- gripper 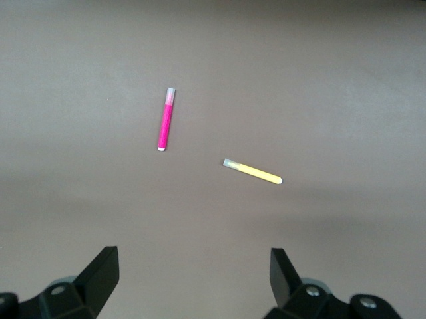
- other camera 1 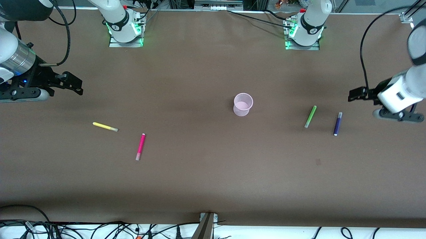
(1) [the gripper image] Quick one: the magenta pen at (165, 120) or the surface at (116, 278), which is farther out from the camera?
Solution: the magenta pen at (165, 120)
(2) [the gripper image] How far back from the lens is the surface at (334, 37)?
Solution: about 0.533 m
